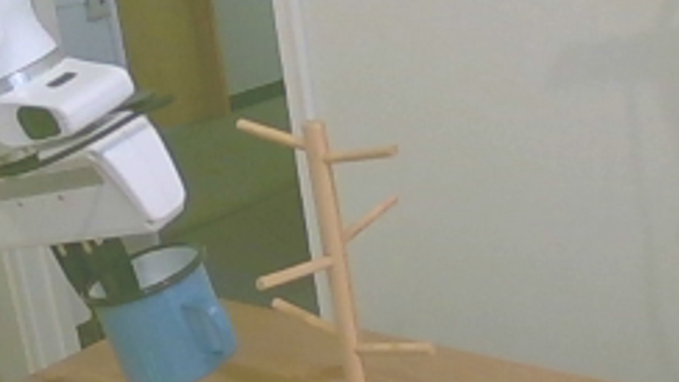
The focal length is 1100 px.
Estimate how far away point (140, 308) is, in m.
0.803
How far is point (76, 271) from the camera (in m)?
0.789
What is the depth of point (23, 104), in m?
0.698
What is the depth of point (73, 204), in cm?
74.1
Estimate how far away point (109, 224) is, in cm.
73.2
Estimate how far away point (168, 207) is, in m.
0.717
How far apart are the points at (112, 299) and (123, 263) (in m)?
0.027
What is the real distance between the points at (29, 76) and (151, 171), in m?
0.100
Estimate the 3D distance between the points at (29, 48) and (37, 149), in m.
0.065
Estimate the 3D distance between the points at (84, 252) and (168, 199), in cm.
9.6
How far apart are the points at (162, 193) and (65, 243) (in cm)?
11.0
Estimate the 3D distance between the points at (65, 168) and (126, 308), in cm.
11.9
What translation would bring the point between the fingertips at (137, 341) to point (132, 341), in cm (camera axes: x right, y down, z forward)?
-0.1, -0.2, -1.6
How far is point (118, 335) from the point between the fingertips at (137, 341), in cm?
1.7
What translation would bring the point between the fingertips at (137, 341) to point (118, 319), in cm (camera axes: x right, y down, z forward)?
-1.0, -1.9, -2.1
